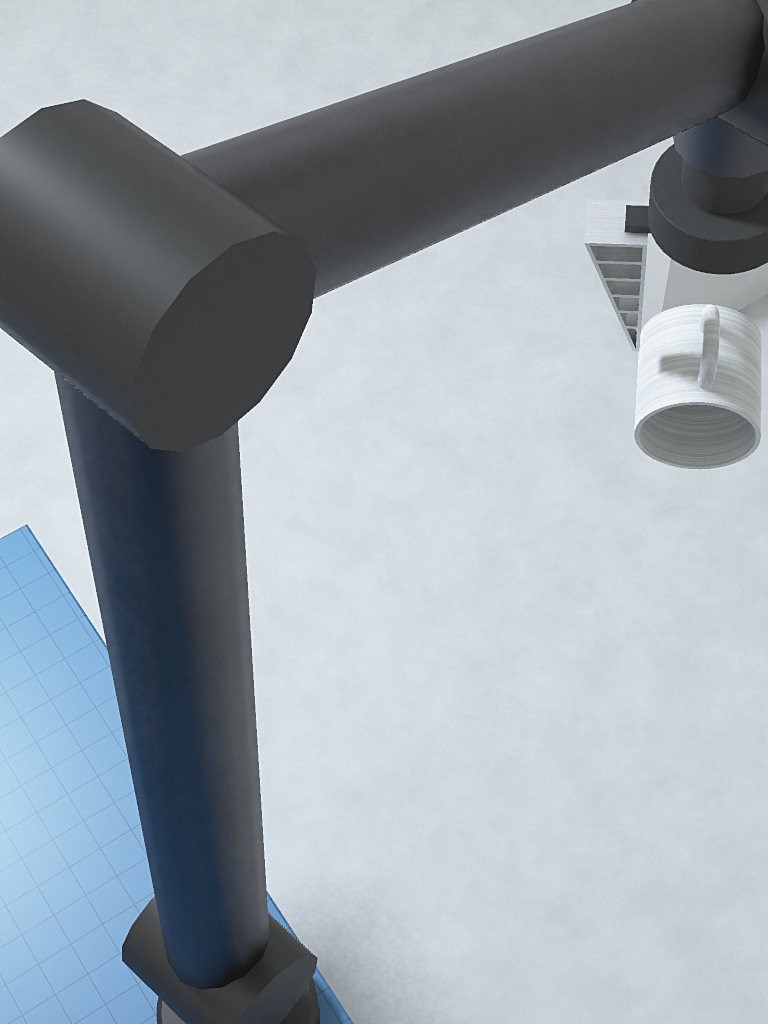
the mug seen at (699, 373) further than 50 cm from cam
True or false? True
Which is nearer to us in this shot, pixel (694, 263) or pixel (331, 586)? pixel (694, 263)
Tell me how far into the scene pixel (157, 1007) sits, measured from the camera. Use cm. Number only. 110.5
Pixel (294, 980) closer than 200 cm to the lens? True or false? True
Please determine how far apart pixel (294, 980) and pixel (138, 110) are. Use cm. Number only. 175.9
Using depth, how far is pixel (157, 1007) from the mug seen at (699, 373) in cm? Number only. 54.6
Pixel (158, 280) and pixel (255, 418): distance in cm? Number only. 168.2
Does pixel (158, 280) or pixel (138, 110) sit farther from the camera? pixel (138, 110)
